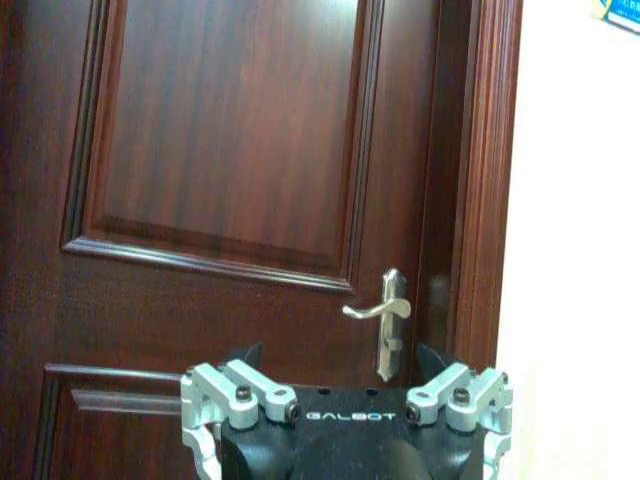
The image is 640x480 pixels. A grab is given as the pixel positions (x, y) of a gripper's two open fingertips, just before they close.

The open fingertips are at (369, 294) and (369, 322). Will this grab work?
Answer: Yes

